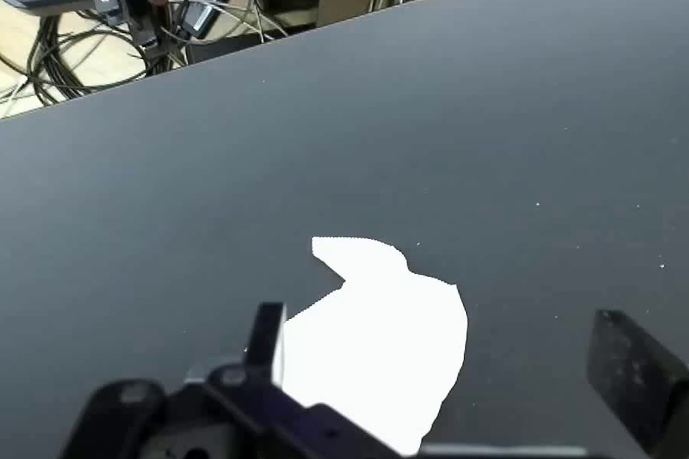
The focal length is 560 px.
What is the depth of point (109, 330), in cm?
53.4
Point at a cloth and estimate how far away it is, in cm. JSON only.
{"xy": [377, 344], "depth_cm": 55.6}
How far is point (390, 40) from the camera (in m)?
0.516
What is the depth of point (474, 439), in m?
0.581
